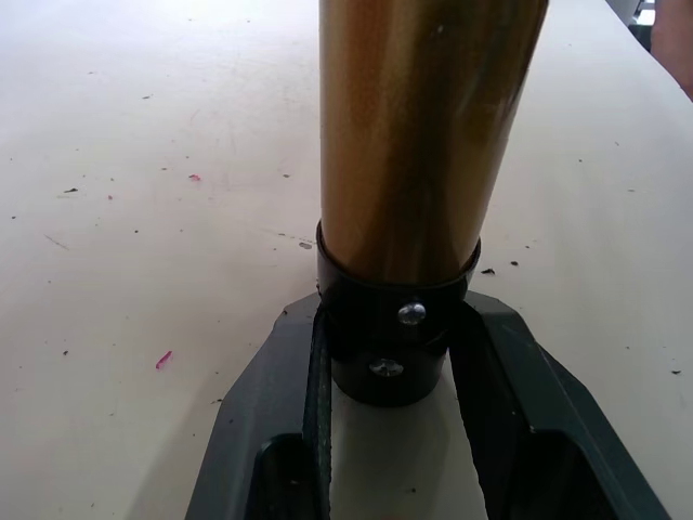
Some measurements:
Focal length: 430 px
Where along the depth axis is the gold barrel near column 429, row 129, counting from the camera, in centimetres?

Maybe 5.6 centimetres.

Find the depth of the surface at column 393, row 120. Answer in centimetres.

I'd say 5.6 centimetres.

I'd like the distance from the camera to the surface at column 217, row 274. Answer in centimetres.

Estimated at 12.6 centimetres.

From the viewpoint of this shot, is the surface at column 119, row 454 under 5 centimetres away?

no

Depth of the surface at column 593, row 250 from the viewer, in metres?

0.135 metres.

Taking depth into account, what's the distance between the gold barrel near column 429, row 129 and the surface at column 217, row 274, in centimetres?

Roughly 8.8 centimetres in a straight line.

